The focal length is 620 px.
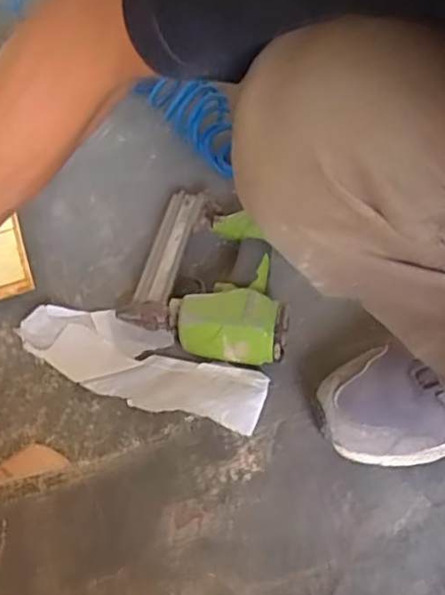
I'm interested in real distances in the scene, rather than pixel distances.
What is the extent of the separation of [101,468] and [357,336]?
0.961 ft

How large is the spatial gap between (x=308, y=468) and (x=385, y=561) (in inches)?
3.74

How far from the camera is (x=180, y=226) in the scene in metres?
0.72

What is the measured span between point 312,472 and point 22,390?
0.28 meters

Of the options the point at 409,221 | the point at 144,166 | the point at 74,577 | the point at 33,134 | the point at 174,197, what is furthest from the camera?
the point at 144,166

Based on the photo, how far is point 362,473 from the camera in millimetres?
552

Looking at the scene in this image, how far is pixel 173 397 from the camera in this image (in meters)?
0.58

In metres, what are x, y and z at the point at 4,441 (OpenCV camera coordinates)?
(-0.195, 0.128, 0.553)

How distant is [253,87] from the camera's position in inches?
11.28

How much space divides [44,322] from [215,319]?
181 mm

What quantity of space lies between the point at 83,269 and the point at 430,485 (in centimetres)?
42.0

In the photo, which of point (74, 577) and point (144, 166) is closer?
point (74, 577)

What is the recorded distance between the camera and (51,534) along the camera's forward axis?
0.50 meters

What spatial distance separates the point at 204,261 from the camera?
0.72 m

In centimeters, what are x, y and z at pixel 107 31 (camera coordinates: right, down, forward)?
(-5.9, -13.8, 31.6)

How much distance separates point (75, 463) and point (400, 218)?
38.3 centimetres

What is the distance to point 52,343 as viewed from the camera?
24.49 inches

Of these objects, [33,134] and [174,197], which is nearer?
[33,134]

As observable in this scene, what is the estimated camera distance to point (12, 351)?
0.62 metres

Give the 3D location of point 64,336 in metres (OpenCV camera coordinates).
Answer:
(-0.161, 0.040, 0.627)

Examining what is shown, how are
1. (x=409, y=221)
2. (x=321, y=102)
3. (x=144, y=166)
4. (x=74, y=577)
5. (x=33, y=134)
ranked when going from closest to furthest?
(x=321, y=102)
(x=409, y=221)
(x=33, y=134)
(x=74, y=577)
(x=144, y=166)

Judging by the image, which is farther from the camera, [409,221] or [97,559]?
[97,559]

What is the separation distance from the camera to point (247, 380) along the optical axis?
60.3 cm
